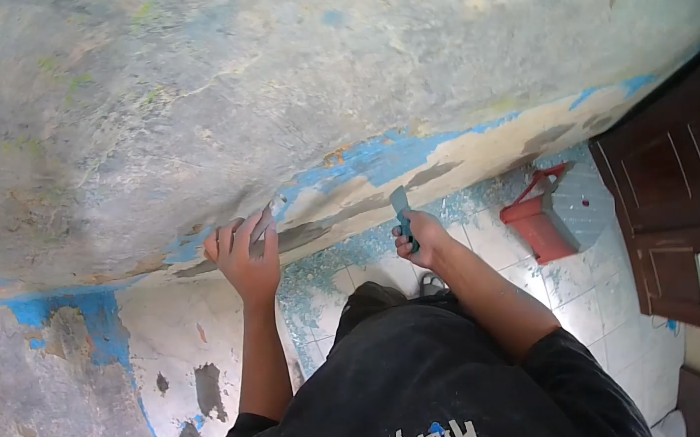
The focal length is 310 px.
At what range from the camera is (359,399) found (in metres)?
0.246

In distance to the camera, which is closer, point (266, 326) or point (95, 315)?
point (266, 326)

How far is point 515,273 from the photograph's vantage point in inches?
53.13

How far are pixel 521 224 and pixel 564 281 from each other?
42.6 centimetres

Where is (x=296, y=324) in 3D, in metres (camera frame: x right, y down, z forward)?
(-0.287, 0.563, 1.543)

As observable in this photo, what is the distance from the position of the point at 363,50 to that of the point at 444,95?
194 mm

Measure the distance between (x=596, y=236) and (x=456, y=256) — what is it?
2.972 feet

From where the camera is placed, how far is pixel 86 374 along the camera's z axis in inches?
18.06

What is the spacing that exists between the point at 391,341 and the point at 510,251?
126.4 centimetres

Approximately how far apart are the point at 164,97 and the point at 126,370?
75.8cm

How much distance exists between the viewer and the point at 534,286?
1316 mm

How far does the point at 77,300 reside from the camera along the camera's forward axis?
51.0 centimetres

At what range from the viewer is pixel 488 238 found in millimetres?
1373

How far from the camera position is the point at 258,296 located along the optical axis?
422 millimetres

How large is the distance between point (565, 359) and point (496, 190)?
131.7 centimetres

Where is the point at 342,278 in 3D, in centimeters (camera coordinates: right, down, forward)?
(-3.7, 30.5, 153.4)

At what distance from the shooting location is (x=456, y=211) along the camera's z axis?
4.737ft

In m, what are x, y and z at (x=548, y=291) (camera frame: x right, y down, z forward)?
(1.021, 0.337, 1.290)

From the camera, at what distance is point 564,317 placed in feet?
4.143
